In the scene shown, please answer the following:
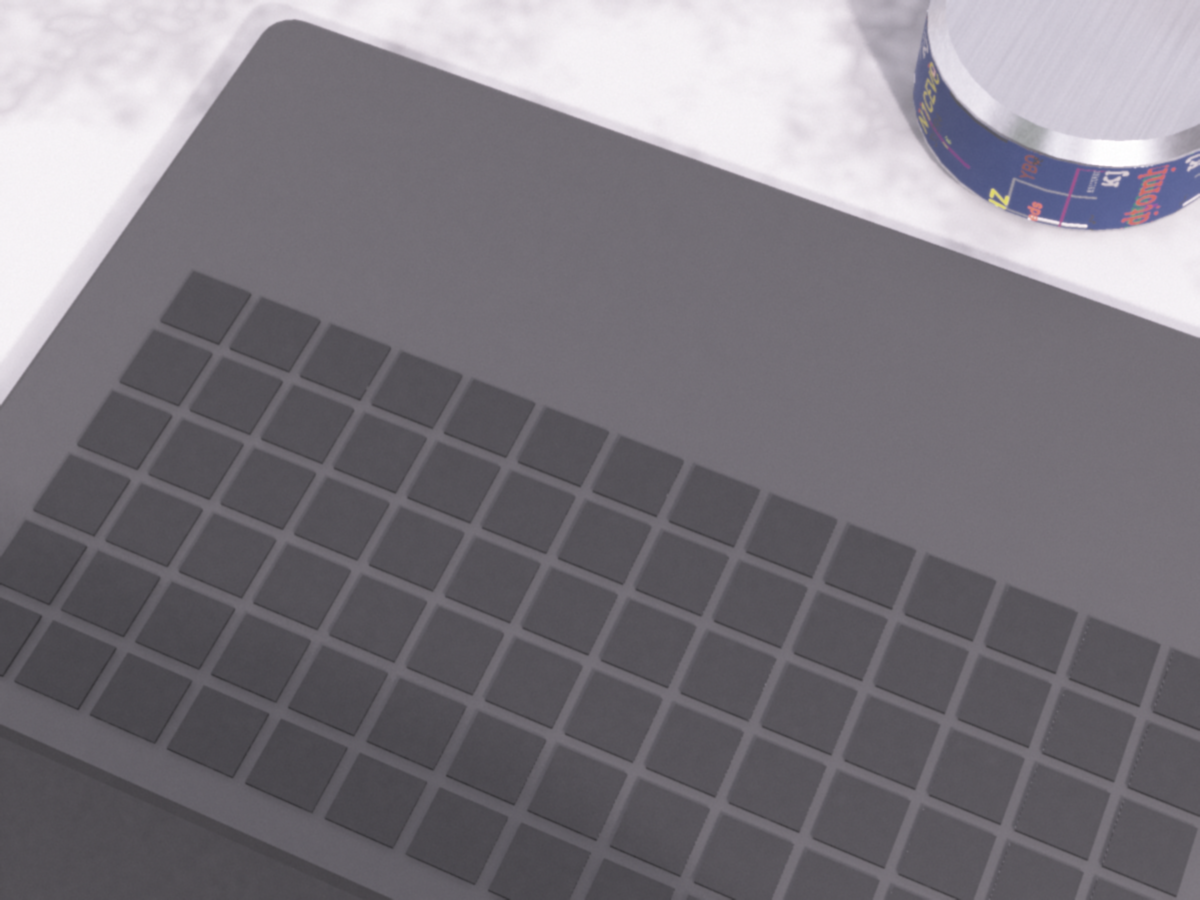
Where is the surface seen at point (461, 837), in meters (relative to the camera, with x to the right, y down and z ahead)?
(-0.029, 0.081, 0.429)

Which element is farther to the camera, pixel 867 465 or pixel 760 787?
pixel 867 465

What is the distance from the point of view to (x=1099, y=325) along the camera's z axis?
1.630 ft

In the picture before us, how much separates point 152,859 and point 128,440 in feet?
0.39

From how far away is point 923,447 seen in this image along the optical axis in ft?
1.57

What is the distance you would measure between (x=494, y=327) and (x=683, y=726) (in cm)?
11.2

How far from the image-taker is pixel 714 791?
43.4 cm

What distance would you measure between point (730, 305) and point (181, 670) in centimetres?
15.7

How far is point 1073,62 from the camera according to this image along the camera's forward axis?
20.04 inches

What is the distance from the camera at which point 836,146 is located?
1.770 ft

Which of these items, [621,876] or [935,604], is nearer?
[621,876]

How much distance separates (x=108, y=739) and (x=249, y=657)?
0.03m

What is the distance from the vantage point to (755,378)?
1.602 ft

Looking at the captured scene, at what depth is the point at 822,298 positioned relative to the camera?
1.641 ft

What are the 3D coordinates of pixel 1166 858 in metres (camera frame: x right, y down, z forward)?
(0.118, 0.085, 0.428)

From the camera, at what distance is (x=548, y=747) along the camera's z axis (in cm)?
44.0

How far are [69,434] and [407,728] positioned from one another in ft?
0.36

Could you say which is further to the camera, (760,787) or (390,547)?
(390,547)

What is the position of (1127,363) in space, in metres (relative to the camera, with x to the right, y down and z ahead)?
(0.126, -0.021, 0.491)

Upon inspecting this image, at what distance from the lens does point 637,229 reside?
0.51 m

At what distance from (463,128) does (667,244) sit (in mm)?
63
